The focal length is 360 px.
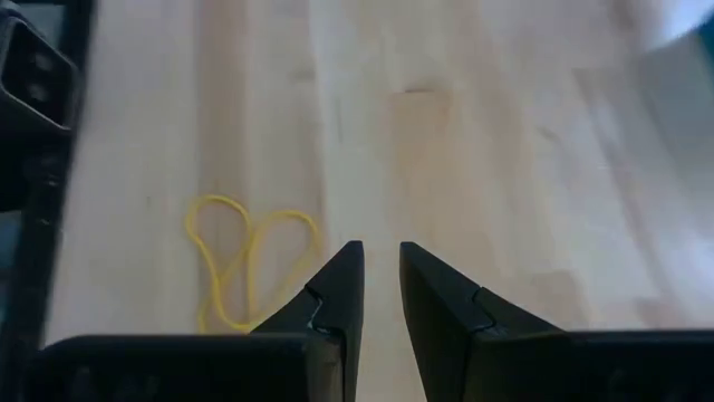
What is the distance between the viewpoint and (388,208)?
0.676 feet

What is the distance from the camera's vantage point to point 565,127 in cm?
23.3

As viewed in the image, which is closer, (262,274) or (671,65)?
(262,274)

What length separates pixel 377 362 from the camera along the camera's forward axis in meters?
0.178

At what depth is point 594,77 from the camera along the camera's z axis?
9.78 inches

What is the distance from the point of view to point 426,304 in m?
0.082

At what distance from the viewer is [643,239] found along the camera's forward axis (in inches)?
8.27

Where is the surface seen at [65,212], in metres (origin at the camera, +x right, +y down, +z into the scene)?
(-0.155, 0.007, 0.192)

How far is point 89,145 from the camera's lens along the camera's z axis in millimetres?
206

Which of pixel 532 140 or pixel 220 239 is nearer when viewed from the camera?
pixel 220 239

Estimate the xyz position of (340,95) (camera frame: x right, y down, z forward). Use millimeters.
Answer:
(-9, -65, 229)

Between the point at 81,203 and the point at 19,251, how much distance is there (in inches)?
1.38

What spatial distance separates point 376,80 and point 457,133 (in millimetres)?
62

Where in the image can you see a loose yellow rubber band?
(248,262)

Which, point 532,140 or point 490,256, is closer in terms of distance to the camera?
point 490,256

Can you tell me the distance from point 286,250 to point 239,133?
7.7 centimetres

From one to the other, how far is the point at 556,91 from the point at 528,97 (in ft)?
0.072

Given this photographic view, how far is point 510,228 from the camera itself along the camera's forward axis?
20.7cm
